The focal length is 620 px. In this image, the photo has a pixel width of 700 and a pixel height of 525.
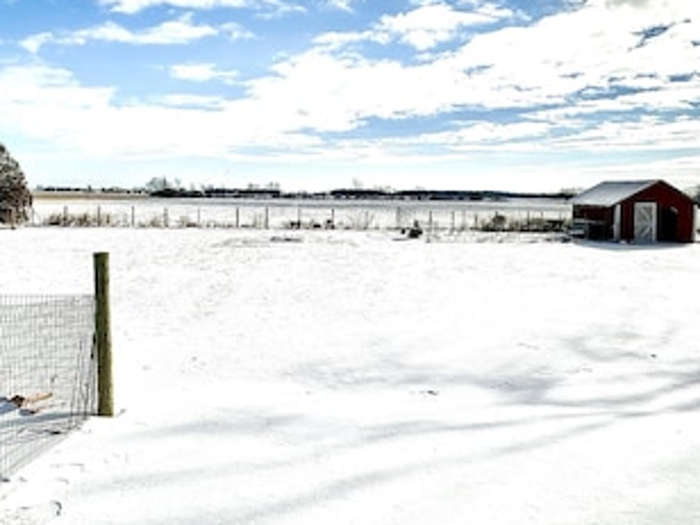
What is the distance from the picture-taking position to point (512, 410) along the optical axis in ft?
17.0

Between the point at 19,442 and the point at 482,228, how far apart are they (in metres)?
29.9

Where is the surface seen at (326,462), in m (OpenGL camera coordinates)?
(-0.17, -1.29, -4.09)

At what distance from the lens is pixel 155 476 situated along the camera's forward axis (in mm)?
3940

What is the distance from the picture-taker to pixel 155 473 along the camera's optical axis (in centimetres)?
397

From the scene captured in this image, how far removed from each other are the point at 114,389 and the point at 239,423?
1.56 metres

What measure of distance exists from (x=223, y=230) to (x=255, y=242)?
8603 mm

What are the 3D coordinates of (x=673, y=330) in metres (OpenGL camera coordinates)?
(4.26, -0.87, -8.44)

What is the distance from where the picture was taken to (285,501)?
356cm

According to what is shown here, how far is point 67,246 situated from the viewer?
68.8ft

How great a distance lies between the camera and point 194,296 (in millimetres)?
11258

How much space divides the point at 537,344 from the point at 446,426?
10.6ft

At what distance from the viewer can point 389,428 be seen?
4.72 metres

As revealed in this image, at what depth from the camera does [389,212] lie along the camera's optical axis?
179ft

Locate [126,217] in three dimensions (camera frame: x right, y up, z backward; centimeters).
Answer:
(-1530, 317, -4094)

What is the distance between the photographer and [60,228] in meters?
31.3
